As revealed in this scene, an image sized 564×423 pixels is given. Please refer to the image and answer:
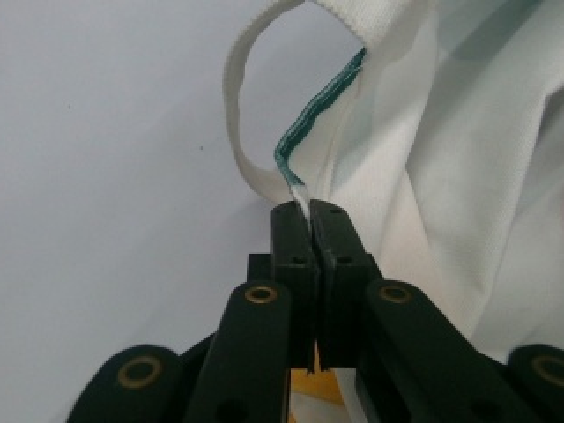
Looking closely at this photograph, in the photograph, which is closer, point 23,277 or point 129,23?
point 23,277

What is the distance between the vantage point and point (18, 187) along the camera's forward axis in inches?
8.10

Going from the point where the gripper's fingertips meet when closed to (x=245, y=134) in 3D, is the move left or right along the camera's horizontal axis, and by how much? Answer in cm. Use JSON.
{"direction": "left", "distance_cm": 2.4}

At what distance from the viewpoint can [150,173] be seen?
0.664 feet

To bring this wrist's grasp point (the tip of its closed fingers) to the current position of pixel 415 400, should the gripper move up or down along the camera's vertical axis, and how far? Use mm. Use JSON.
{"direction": "down", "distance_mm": 19}

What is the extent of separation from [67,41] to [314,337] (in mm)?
251

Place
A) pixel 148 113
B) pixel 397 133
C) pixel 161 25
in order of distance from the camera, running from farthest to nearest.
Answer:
pixel 161 25 > pixel 148 113 > pixel 397 133

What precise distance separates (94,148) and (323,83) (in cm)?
13.3

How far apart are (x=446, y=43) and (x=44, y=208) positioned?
9.25 inches

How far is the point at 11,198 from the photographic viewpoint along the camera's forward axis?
20.4 centimetres

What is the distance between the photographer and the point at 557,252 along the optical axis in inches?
6.82

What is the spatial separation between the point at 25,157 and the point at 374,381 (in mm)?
224

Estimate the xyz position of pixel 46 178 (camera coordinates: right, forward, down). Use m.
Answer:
(-0.131, 0.206, -0.018)

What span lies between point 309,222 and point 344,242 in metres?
0.018

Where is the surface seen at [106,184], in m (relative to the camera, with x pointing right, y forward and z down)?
(-0.095, 0.202, -0.015)

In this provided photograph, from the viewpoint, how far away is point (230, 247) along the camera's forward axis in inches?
7.33

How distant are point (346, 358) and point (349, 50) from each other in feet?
0.610

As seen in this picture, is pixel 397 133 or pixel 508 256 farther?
pixel 508 256

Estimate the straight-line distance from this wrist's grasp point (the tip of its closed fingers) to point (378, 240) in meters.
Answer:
0.034

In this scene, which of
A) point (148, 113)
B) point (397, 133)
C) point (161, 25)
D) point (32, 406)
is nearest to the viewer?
point (397, 133)

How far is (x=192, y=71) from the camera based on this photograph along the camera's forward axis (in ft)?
0.728

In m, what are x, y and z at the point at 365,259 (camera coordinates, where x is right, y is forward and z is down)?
(0.017, 0.081, 0.010)

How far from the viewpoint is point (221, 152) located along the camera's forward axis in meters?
0.203

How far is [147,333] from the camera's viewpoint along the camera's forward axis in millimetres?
175

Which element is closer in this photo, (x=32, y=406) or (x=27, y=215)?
(x=32, y=406)

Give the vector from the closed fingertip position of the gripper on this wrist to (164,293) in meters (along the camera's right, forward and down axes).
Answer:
(-0.061, 0.067, 0.032)

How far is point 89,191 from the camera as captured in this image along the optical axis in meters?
0.202
